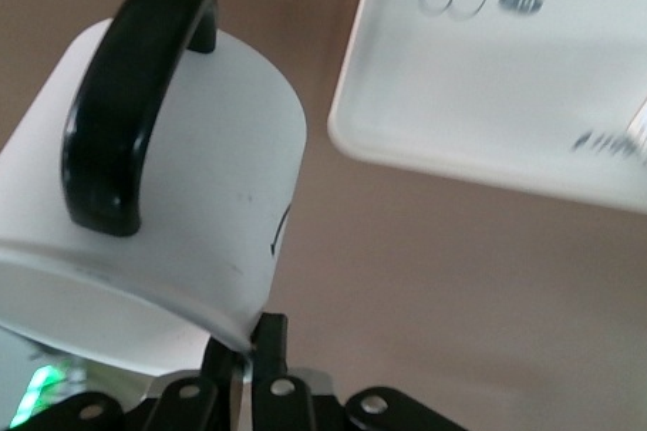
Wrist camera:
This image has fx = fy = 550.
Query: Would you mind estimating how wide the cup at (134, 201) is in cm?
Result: 8.0
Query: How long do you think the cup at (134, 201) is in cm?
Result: 11.7
